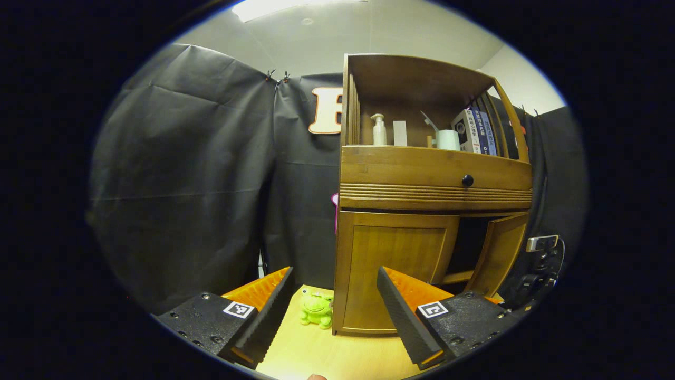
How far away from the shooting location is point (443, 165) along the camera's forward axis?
0.973 ft

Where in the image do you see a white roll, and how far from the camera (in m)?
[449,140], 0.415 m

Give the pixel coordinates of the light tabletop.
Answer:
(327, 359)

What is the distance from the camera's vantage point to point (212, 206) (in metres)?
0.441

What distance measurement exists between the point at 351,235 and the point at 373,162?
0.181 m

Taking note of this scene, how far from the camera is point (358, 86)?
23.88 inches

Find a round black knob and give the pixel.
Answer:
(467, 180)

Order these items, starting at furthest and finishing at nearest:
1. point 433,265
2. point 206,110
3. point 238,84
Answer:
point 238,84 → point 206,110 → point 433,265

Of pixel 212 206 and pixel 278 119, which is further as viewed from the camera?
pixel 278 119

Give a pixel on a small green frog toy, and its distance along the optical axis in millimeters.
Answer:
(317, 310), 468 millimeters

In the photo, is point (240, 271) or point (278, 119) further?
point (278, 119)

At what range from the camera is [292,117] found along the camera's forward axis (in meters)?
0.786

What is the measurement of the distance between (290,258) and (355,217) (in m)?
0.610

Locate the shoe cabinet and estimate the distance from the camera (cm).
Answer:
[422, 179], 30.8 cm

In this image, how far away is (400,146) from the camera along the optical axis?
1.054ft

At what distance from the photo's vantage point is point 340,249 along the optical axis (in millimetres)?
361

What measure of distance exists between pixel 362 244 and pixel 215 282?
546 millimetres

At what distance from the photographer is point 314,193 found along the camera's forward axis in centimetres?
77.7

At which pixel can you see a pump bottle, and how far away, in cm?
(378, 129), 55.9 cm

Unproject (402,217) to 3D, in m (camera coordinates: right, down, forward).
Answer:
(0.135, 0.060, 0.326)

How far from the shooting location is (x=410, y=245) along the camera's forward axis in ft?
1.082

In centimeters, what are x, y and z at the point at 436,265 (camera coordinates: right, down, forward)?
(24.0, 20.2, 31.8)

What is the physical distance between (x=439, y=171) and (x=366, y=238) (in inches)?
8.72
